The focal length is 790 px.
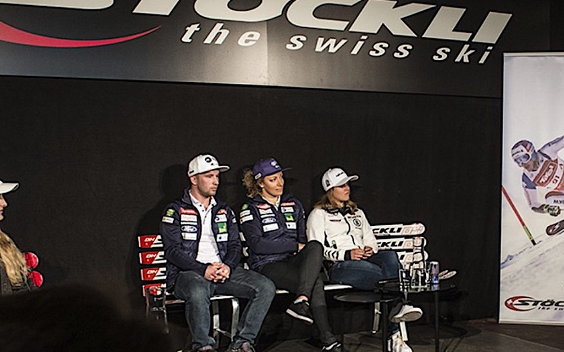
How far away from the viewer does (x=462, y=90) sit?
5.80 meters

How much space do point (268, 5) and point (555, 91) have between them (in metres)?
2.20

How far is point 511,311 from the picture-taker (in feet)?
18.9

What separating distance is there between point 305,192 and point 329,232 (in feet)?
1.20

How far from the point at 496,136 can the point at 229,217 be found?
2.30 meters

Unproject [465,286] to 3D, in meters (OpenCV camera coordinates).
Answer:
(1.39, 0.83, 5.93)

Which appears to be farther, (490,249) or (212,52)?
(490,249)

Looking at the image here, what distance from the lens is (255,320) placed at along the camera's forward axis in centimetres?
462

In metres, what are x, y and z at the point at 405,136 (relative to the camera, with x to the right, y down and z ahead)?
(0.89, -0.29, 5.69)

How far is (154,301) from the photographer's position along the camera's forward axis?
468 cm

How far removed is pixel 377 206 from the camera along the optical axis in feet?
18.5

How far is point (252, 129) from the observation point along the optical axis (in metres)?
5.23

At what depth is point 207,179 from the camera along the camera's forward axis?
4816 millimetres

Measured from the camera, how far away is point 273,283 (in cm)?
479

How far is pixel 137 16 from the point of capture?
4.88 m

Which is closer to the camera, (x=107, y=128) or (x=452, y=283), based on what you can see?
(x=107, y=128)

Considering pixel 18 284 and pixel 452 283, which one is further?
pixel 452 283

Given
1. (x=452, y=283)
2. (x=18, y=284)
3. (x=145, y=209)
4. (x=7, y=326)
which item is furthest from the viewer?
(x=452, y=283)

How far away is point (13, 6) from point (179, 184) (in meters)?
1.46

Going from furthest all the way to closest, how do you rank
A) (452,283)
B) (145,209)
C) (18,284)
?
1. (452,283)
2. (145,209)
3. (18,284)

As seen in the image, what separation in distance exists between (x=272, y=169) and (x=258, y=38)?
2.93ft

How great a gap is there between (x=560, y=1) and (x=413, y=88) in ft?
4.63

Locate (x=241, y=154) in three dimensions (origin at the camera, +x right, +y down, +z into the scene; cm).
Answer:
(-27, -15, 522)
